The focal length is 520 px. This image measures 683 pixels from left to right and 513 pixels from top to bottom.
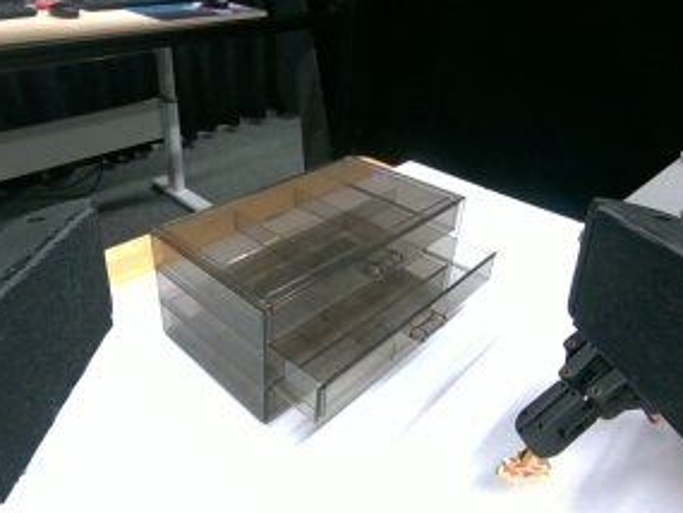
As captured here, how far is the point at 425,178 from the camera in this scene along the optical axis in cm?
75.9

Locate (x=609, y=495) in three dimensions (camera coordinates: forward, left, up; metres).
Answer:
(0.340, -0.167, -0.149)

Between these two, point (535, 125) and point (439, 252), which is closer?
point (439, 252)

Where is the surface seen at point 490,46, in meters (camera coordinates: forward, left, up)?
(1.054, -0.296, 0.421)

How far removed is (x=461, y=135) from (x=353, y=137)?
0.348 m

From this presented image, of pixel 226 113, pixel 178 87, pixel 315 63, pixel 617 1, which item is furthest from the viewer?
pixel 226 113

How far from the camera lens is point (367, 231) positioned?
17.29 inches

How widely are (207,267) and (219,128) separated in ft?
8.193

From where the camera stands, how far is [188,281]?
1.224 ft

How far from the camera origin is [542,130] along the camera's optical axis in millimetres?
1006

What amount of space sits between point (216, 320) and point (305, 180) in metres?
0.183

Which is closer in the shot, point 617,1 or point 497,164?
point 617,1

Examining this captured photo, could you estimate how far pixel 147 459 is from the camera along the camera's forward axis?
1.103 feet

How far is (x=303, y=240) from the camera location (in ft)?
1.407

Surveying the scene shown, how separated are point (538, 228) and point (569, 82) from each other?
0.430 metres

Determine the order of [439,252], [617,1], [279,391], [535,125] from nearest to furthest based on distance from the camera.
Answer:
[279,391] < [439,252] < [617,1] < [535,125]

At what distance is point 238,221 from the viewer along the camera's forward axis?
17.23 inches

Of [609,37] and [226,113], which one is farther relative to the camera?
[226,113]

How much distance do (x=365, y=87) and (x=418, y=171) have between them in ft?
2.164

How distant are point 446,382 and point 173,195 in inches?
69.63

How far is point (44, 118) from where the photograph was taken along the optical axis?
191.8 cm

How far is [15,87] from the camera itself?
1804 millimetres

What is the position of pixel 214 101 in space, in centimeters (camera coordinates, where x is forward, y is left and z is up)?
(256.3, 64.0, 77.8)
